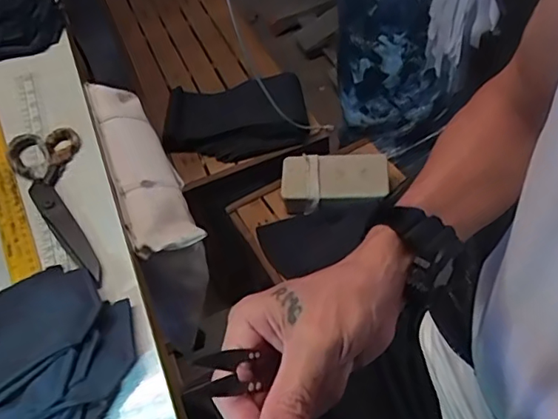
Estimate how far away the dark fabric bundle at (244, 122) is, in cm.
97.0
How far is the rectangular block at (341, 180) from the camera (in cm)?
84.6
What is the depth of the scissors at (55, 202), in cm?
48.5
